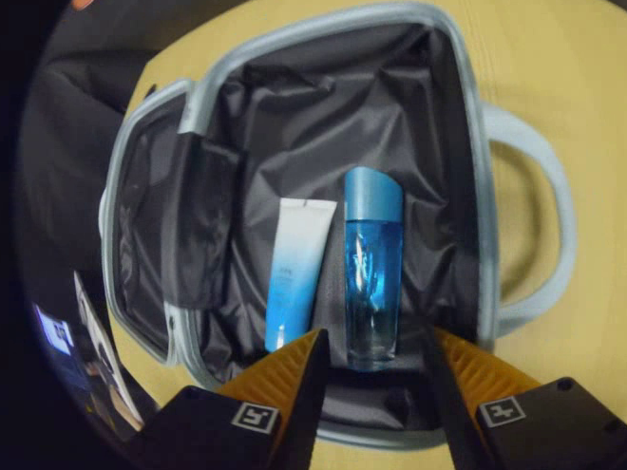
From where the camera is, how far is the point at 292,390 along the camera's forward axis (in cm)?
10.5

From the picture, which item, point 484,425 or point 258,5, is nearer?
point 484,425

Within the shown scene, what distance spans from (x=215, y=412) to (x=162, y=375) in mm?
421

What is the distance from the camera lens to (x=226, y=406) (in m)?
0.085

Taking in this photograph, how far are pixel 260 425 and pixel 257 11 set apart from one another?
0.603 meters

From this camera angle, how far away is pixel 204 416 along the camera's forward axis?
79mm

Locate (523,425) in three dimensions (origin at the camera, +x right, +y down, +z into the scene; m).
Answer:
(0.055, 0.063, 0.056)

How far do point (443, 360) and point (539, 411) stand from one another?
0.182 feet

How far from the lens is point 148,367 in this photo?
0.415m

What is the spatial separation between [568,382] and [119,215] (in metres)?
0.513

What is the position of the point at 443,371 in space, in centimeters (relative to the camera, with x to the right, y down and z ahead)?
(5.0, 6.4, 10.8)

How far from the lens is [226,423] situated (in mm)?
76

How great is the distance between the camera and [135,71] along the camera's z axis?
46.1cm

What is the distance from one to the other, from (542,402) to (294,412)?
0.082m

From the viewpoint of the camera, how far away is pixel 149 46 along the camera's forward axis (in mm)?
418

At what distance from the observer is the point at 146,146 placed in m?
0.397

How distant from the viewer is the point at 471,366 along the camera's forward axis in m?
0.104

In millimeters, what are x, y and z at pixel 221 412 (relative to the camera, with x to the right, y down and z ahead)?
(-32, 64, 81)

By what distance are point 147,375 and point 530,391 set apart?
1.767 feet

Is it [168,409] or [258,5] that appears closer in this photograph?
[168,409]
